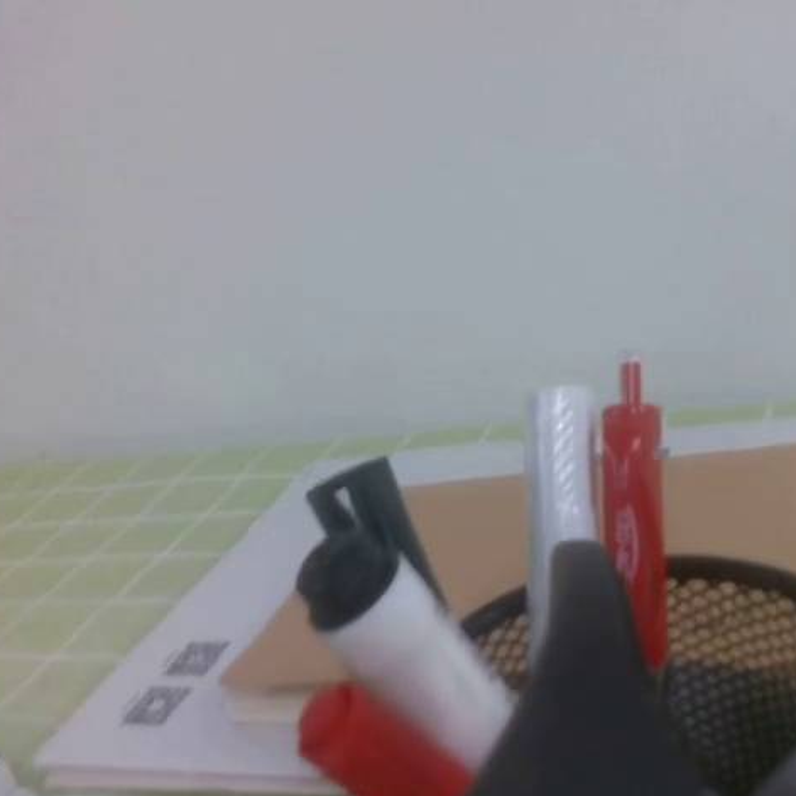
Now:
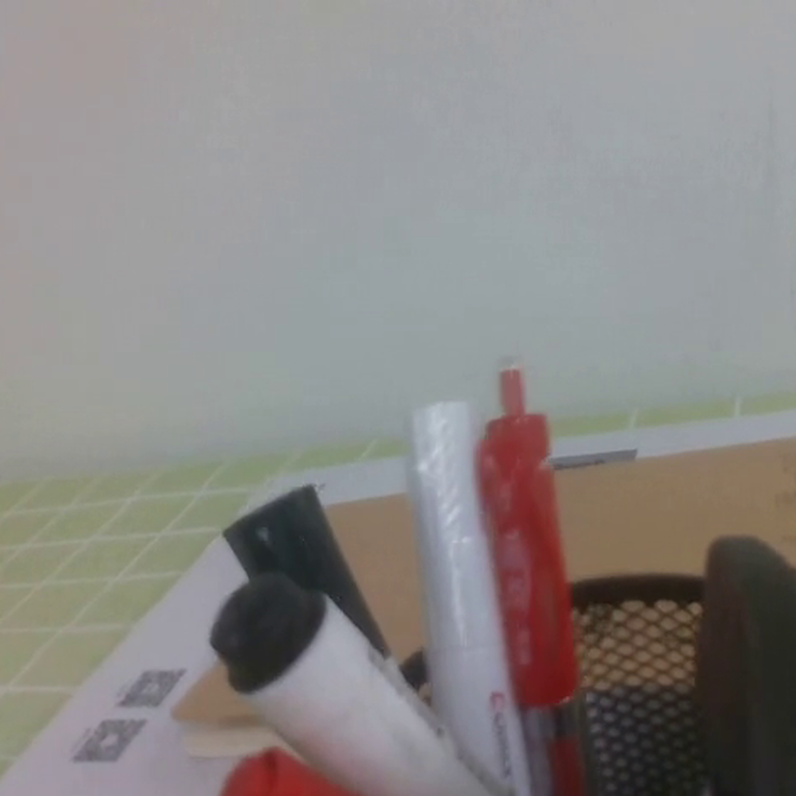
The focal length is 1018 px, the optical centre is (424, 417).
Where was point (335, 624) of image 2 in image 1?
[406, 578]
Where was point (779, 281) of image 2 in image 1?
out of view
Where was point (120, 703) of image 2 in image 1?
[166, 672]
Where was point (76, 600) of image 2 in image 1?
[121, 575]
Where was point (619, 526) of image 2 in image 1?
hidden
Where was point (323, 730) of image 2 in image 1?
[393, 669]
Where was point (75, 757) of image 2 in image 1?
[123, 720]
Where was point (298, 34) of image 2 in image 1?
[352, 37]
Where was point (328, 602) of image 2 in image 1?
[401, 558]
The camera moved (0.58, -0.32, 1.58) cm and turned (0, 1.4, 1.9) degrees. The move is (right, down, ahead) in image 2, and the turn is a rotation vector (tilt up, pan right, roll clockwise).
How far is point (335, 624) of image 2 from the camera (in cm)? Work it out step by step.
Same point in image 1: (406, 578)
Lens distortion: small
Corrected for the turn = (406, 578) rotated by (0, -1.4, -1.9) degrees = (386, 579)
Shift in x = 386 - 335 = 51 px
Pixels from centre = 386 - 424 = -38 px
Depth = (focal length × move right - pixels from centre × move ahead) / shift = (1018 × 0.58 - (-38) × 1.58) / 51 = (590.44 - (-60.04)) / 51 = 650.48 / 51 = 12.8 cm
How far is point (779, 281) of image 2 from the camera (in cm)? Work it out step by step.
Same point in image 1: out of view, so can't triangulate
Depth by eye ≈ 46.8 cm
